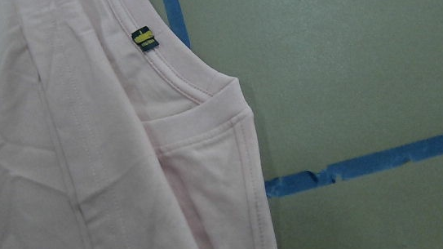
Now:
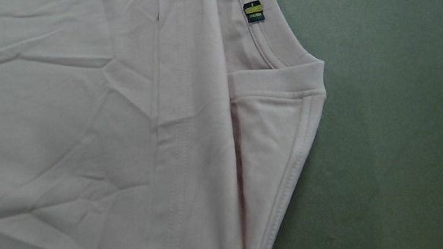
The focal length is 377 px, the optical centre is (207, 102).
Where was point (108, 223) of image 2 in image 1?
out of view
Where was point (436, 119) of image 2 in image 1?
out of view
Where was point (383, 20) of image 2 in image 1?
out of view
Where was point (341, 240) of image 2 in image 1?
out of view
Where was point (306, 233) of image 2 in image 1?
out of view
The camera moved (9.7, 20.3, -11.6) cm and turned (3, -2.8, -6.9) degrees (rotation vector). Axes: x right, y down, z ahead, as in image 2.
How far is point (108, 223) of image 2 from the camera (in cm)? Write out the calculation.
Match in image 1: out of view, so can't triangulate
Estimated depth: about 21.9 cm
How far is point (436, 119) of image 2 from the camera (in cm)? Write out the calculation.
Match in image 1: out of view, so can't triangulate
Estimated depth: about 22.0 cm
